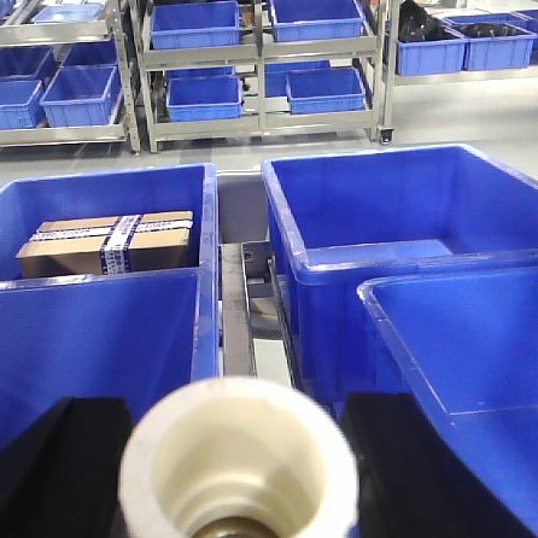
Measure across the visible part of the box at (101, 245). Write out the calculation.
True size ≈ 23.4 cm
Opposite edges: (18, 252), (189, 239)
Size in pixels = sqrt((189 - 18)^2 + (252 - 239)^2) = 171 px
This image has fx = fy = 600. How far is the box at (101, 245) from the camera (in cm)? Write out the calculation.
Depth = focal length * true size / size in pixels = 600 * 23.4 / 171 = 82.1 cm
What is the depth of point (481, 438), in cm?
54.7
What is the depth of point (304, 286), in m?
0.55
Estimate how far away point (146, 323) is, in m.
0.57
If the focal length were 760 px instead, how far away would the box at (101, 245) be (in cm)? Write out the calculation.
Depth = focal length * true size / size in pixels = 760 * 23.4 / 171 = 104.0 cm
